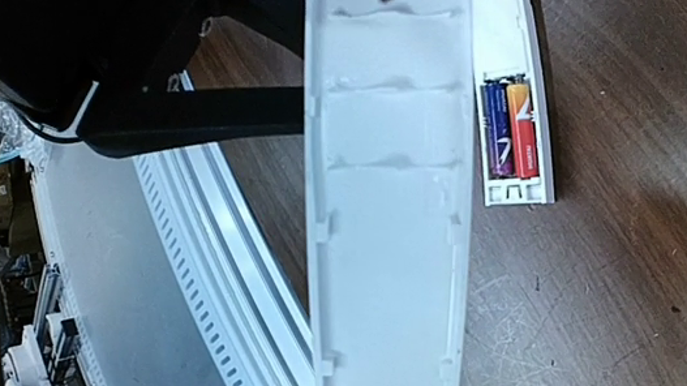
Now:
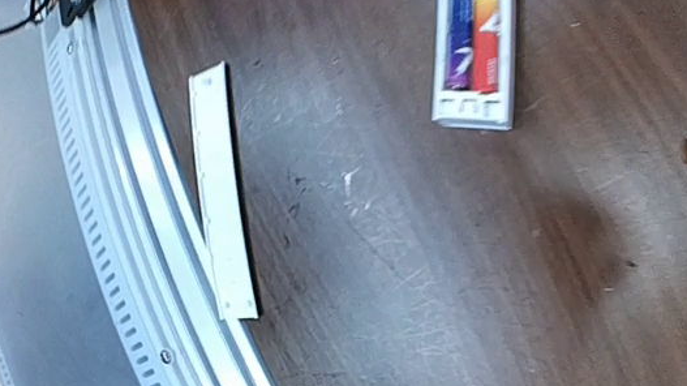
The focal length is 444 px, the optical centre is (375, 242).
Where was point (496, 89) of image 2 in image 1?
[535, 172]
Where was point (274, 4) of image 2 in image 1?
hidden
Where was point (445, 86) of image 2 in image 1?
[491, 175]
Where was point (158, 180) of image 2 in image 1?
[255, 264]
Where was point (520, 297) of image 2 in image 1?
[579, 348]
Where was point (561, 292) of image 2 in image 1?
[614, 340]
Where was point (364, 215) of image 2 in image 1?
hidden
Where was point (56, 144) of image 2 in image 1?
[155, 231]
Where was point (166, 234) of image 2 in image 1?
[268, 310]
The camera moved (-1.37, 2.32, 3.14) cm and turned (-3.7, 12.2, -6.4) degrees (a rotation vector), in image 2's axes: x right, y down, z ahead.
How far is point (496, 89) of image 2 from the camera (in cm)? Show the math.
In image 1: (535, 172)
Lens distortion: too large to triangulate
Estimated depth ≈ 16.4 cm
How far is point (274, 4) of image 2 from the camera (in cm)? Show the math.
In image 1: hidden, so can't triangulate
Estimated depth ≈ 22.1 cm
